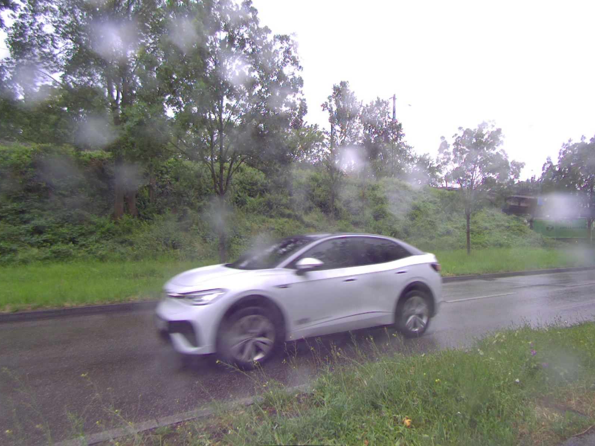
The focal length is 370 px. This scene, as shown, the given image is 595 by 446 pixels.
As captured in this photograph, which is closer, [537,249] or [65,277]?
[65,277]

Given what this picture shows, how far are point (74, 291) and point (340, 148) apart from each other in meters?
18.3

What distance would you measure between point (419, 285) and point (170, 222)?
1431 cm

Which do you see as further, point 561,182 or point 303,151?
point 303,151

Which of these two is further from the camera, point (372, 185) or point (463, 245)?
point (372, 185)

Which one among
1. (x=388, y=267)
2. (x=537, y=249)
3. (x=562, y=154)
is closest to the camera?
(x=388, y=267)

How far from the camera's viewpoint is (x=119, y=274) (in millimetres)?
11192

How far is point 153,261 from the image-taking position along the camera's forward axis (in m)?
13.7

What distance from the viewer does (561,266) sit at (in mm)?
18042

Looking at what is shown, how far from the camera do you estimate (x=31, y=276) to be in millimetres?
9870

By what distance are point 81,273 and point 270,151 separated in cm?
652

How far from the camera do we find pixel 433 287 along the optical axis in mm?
5921

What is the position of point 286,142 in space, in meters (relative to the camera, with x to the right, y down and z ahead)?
(-0.36, -2.42, 11.52)

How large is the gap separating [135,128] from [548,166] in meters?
31.6

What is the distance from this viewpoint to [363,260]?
4983mm

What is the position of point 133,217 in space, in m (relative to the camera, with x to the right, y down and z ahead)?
(-7.83, -0.27, 17.56)

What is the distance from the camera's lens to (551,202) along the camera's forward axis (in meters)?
28.2

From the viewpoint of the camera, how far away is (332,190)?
23.5 metres

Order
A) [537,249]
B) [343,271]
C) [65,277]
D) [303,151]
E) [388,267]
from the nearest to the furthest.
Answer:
[343,271] → [388,267] → [65,277] → [537,249] → [303,151]

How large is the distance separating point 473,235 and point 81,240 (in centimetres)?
2512

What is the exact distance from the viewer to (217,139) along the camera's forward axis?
44.1ft

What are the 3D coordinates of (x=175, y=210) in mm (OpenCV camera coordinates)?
(-6413, -643, 19322)

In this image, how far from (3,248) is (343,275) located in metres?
13.6
